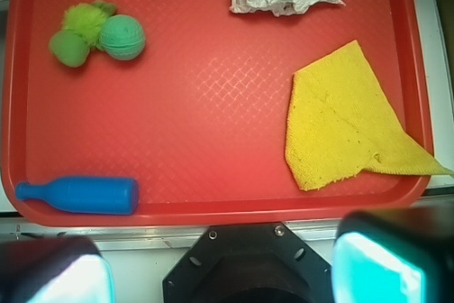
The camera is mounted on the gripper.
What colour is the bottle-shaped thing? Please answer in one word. Blue
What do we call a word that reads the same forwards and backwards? It is called a palindrome.
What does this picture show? It shows a red tray holding a yellow cloth, a blue bottle-shaped object, some green ball-like objects and a crumpled whitish item, with parts of a gripper at the bottom edge.
width of the green ball at (122,36) (mm)? Roughly is fine. 39
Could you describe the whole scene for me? A red tray with a raised rim fills most of the view, with a bunch of green ball-like objects at the upper left and a blue bottle-shaped object at the lower left. A yellow cloth lies on the right, partly hanging over the rim, and a crumpled whitish item sits at the top edge. Dark parts of a gripper, some with bright bluish reflections, are visible along the bottom.
